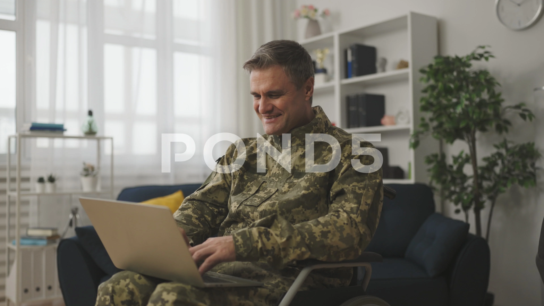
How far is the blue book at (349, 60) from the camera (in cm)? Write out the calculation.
Edge pixels: (349, 47), (349, 77)
Physical span ~ 23.2 cm
Span in the image = 77 - 47 = 30 px
Focal length ~ 470 px
Depth = focal length * physical span / span in the image = 470 * 23.2 / 30 = 363.5 cm
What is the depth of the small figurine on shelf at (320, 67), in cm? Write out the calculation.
Edge pixels: (321, 49), (321, 83)
Physical span ~ 28.5 cm
Span in the image = 83 - 49 = 34 px
Depth = focal length * physical span / span in the image = 470 * 28.5 / 34 = 394.0 cm
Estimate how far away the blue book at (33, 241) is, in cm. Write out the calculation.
Edge pixels: (12, 240), (50, 242)
Physical span ~ 23.6 cm
Span in the image = sqrt((50 - 12)**2 + (242 - 240)**2) = 38 px
Depth = focal length * physical span / span in the image = 470 * 23.6 / 38 = 291.9 cm
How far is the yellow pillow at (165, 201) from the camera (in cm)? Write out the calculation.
Edge pixels: (140, 202), (181, 190)
Physical span ~ 24.4 cm
Span in the image = sqrt((181 - 140)**2 + (202 - 190)**2) = 43 px
Depth = focal length * physical span / span in the image = 470 * 24.4 / 43 = 266.7 cm
